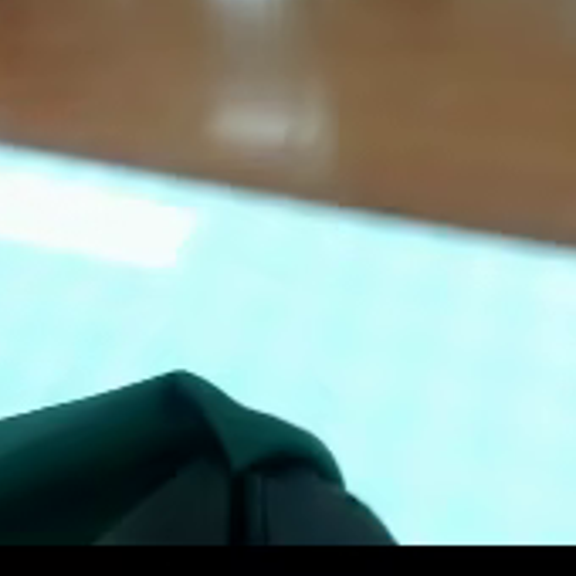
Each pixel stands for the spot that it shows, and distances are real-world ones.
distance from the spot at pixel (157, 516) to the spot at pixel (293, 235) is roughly 52.7 centimeters
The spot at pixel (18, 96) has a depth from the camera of 80.7 centimeters.
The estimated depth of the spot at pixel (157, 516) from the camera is 14.0 centimeters.
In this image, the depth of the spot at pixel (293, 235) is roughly 65.9 centimeters.
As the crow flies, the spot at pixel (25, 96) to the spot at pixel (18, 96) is 0.7 centimeters.
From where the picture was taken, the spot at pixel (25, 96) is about 80.7 centimeters away.
